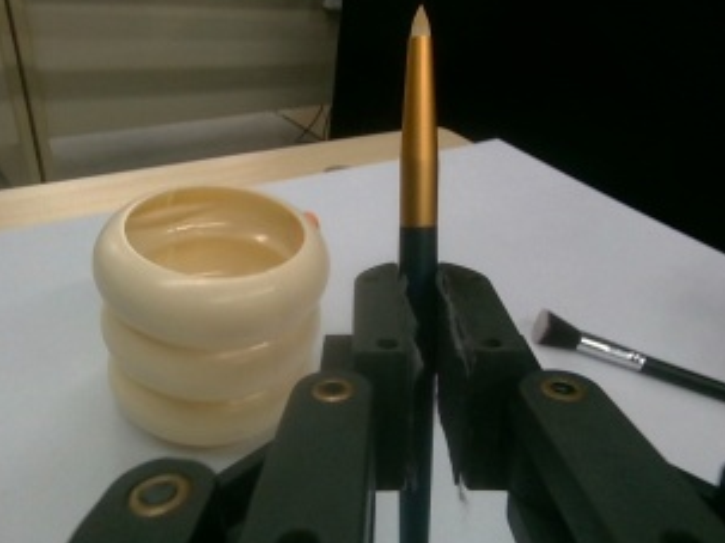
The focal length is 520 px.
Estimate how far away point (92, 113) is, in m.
1.391
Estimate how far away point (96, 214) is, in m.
0.422
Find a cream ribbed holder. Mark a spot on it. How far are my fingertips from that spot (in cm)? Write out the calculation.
Where the fingertips would meet: at (416, 305), depth: about 11.2 cm
Cream ribbed holder: at (211, 261), depth: about 28.1 cm
Ahead = object depth - fingertip depth = 28.1 - 11.2 = 16.9 cm
Right of the fingertips: about -9.5 cm
Down from the fingertips: about -1.3 cm
Straight-line distance = sqrt(ahead^2 + right^2 + down^2) = sqrt(16.9^2 + (-9.5)^2 + (-1.3)^2) = 19.4 cm
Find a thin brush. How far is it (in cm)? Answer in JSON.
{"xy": [553, 333], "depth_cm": 35.4}
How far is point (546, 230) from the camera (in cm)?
50.7
